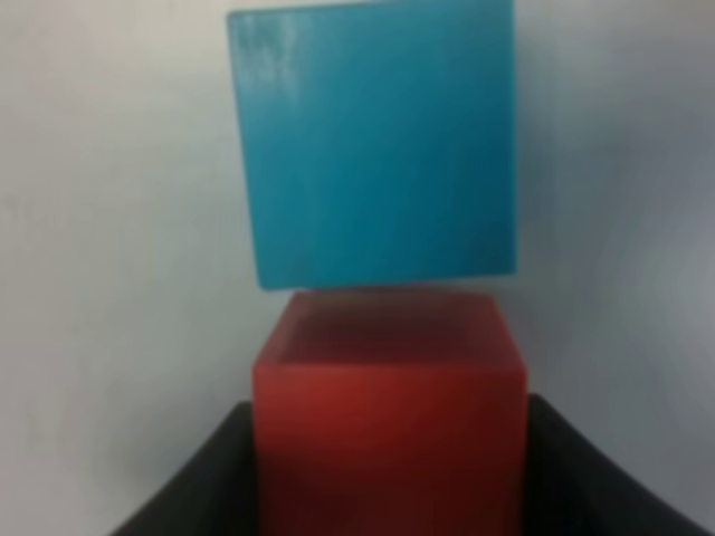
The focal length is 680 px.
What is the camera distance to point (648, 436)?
0.099 m

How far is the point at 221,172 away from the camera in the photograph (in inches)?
5.41

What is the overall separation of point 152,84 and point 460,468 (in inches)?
3.57

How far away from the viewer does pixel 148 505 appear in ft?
0.325

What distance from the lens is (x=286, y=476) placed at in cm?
11.2

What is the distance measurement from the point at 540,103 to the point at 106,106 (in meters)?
0.085

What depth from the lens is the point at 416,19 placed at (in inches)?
3.58

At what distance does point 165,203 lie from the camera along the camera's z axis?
0.139 metres

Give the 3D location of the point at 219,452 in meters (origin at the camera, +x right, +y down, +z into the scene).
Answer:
(-0.023, 0.030, 0.111)

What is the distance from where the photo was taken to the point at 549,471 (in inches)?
4.33

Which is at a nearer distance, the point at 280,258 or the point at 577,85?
the point at 280,258

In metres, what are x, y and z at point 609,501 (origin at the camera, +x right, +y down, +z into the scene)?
(0.037, 0.034, 0.101)

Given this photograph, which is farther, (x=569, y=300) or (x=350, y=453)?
(x=569, y=300)

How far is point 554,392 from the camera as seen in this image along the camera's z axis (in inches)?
6.09

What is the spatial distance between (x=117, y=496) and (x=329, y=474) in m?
0.035

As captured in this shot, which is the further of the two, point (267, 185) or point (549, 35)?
point (549, 35)

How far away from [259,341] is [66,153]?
2.13 inches

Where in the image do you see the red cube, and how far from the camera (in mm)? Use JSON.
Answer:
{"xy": [390, 424], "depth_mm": 109}
